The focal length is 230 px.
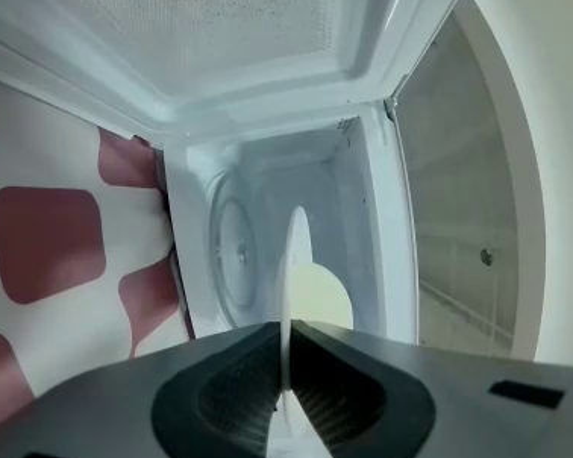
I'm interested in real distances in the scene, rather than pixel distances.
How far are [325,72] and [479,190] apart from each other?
10.291 feet

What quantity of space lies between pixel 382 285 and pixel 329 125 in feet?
0.549

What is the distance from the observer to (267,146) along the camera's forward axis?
0.339m

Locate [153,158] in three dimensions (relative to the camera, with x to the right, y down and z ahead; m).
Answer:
(-0.143, -0.074, 0.218)

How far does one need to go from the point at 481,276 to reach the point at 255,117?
11.388ft

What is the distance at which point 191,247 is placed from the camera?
22.2cm

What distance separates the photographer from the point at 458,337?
9.843 feet

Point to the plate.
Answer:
(291, 269)

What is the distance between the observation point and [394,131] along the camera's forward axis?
0.192 m

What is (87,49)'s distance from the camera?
0.243 ft

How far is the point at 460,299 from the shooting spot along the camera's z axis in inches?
115.48

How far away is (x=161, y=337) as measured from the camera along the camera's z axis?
0.674 ft

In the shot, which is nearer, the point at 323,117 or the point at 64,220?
the point at 64,220

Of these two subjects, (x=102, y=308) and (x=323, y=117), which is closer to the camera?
(x=102, y=308)

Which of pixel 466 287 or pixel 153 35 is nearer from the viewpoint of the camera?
pixel 153 35

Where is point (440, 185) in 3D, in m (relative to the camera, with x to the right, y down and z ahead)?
(2.314, -0.607, 3.054)

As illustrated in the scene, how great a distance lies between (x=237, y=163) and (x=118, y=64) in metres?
0.260

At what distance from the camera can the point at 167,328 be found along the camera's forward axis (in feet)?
0.708
